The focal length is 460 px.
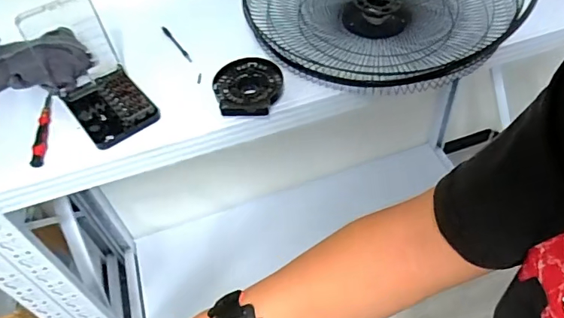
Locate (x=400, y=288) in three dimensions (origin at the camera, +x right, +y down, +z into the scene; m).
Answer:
(0.099, 0.107, 0.377)

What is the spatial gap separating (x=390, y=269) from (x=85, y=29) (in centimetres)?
65.7

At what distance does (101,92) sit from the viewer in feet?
2.589

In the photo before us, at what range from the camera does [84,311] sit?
1.025 metres

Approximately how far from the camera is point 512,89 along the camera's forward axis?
1.015m

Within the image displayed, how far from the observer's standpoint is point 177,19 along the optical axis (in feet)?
4.207

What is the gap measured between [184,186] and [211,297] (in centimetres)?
43.4

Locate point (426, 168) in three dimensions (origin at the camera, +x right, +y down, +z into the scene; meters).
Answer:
(0.571, 0.036, 1.777)

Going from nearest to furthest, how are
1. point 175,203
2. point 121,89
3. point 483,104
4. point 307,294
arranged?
point 307,294 < point 121,89 < point 175,203 < point 483,104

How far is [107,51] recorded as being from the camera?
0.804 m

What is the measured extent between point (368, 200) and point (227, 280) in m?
0.610

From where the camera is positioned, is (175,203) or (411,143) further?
(411,143)

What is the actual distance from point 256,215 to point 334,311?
1.276 m

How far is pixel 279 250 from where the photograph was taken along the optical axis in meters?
1.722

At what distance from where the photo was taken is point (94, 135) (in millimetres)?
743

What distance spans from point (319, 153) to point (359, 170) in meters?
0.212

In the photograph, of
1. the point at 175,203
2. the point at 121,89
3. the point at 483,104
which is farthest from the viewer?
the point at 483,104

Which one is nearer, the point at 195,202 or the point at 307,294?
the point at 307,294

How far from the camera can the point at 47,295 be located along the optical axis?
3.086ft

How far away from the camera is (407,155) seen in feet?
5.566

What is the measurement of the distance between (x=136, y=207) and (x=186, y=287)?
1.176 ft

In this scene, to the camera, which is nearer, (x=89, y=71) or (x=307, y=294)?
(x=307, y=294)

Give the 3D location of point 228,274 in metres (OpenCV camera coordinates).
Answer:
(-0.182, 0.408, 1.640)
